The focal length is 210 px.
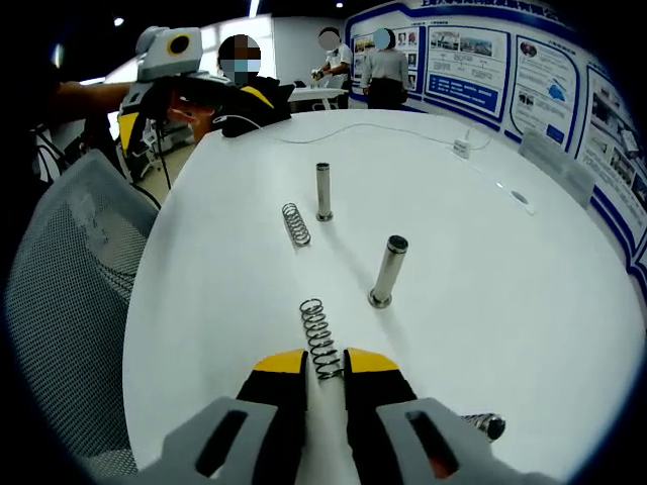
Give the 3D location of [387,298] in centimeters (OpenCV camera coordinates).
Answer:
(4.2, 3.4, 14.1)

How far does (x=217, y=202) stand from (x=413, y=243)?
23.7 centimetres

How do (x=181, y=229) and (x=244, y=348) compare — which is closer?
(x=244, y=348)

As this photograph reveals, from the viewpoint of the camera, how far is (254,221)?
21.5cm

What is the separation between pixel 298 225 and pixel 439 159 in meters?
0.326

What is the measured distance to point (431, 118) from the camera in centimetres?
71.0

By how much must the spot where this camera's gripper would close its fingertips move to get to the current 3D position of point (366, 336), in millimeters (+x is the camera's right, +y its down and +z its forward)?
(22, -4, 5)

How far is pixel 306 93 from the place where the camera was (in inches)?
66.12

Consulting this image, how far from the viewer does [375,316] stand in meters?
0.140

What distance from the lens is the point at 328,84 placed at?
218.6 centimetres

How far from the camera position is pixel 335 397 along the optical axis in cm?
10.3

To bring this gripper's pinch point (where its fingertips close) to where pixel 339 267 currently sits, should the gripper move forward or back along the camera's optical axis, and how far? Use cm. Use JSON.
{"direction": "forward", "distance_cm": 4.6}

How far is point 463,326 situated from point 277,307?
0.458 ft

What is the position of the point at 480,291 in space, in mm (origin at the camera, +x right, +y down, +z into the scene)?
(133, 37, 148)

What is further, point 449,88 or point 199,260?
point 449,88

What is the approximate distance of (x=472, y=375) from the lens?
10.1cm

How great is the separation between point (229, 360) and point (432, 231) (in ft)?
0.697

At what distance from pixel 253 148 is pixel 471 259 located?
0.427m

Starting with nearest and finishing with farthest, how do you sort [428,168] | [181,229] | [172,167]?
[181,229]
[428,168]
[172,167]

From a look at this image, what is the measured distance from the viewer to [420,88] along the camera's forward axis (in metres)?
2.058

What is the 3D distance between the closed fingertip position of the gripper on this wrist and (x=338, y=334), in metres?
0.009

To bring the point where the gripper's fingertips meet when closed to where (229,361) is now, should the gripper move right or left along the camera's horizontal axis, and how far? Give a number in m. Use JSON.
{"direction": "left", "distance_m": 0.068}

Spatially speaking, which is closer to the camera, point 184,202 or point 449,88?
point 184,202

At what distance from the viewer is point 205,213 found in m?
0.230

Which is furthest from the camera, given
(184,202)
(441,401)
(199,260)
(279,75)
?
(279,75)

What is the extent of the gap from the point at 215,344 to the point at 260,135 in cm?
49.1

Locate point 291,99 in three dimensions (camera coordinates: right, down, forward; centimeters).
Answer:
(-35.3, -147.5, 169.4)
